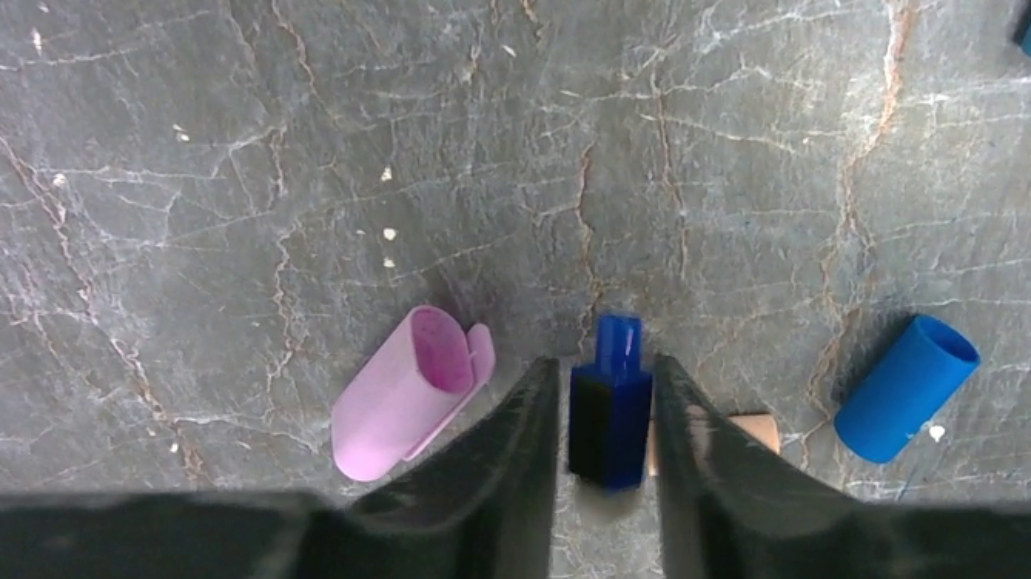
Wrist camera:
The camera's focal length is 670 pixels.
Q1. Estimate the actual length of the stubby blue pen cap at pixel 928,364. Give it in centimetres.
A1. I make the stubby blue pen cap at pixel 928,364 about 3.2 centimetres.

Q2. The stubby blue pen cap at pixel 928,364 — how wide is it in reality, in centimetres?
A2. It measures about 1.4 centimetres.

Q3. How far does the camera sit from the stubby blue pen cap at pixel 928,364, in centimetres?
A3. Depth: 13.1 centimetres.

